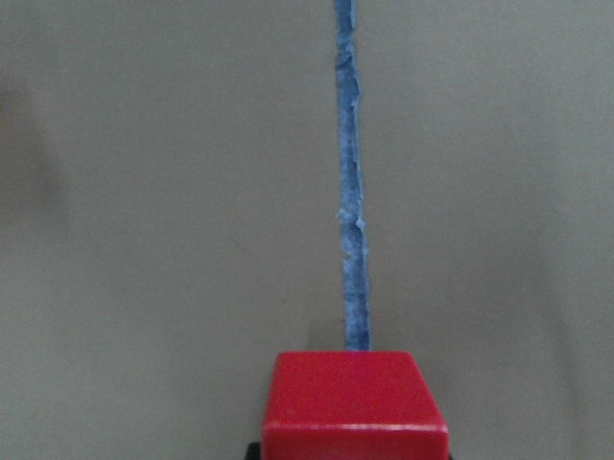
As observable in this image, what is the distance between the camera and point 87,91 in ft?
0.592

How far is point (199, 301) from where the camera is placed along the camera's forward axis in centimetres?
17.9

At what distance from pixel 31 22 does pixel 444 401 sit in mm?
225

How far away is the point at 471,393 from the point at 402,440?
0.228 ft

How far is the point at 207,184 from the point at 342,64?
70 millimetres

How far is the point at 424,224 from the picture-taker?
0.553 ft

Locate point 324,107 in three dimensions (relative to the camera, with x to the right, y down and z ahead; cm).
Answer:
(0.6, -4.7, 17.1)

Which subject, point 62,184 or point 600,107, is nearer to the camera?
point 600,107

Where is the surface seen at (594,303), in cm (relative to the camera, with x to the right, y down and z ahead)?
(10.6, 2.8, 16.4)

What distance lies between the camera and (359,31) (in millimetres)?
169

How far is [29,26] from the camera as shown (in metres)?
0.182

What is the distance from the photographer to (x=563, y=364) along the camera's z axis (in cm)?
16.6

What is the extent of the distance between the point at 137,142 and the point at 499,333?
160 mm

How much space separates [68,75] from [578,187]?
20.4cm

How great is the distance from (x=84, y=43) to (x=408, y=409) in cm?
18.2

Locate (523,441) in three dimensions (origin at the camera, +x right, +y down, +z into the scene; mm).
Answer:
(82, 81, 168)

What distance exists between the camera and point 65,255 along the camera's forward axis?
184mm

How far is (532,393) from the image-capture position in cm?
16.7

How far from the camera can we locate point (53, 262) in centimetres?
18.4
